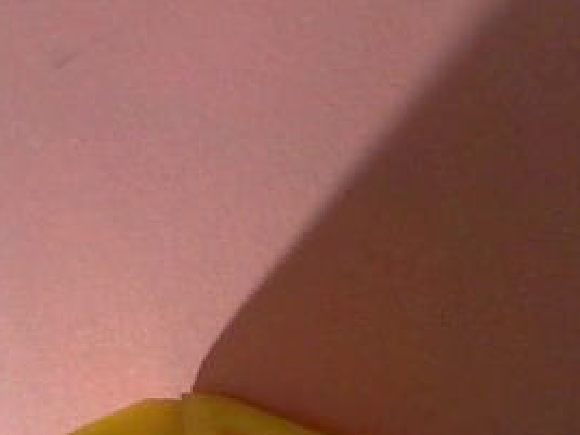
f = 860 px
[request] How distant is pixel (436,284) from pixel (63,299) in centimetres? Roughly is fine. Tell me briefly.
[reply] approx 4 centimeters
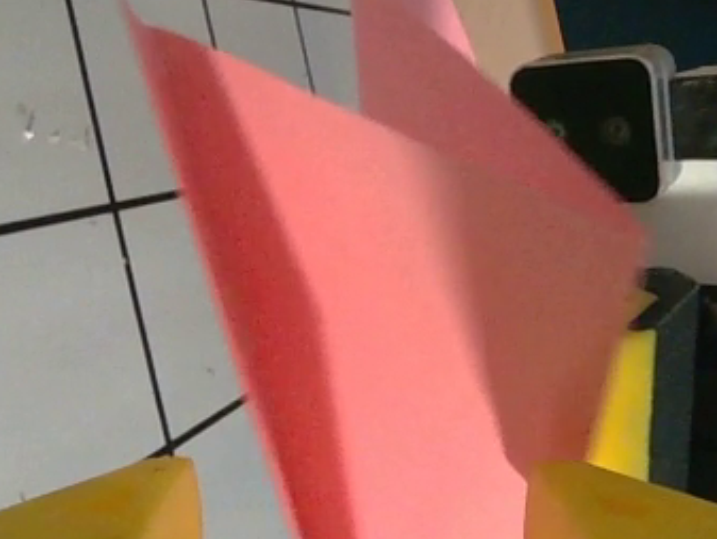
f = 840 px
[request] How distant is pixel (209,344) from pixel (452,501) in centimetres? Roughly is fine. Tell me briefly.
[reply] approx 28 centimeters
